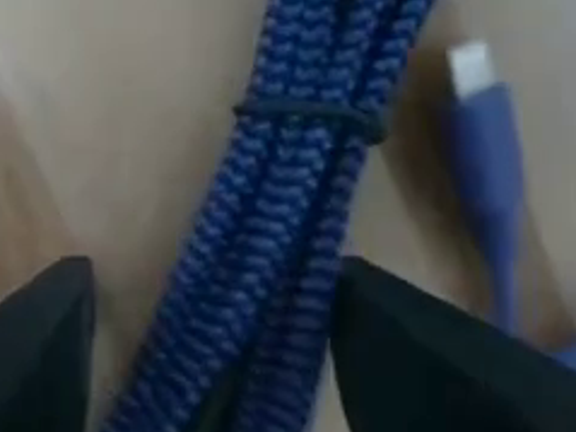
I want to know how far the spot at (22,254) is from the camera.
0.105 metres from the camera.
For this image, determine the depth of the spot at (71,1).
0.098 metres from the camera.
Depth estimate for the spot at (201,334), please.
Its depth is about 0.099 metres.
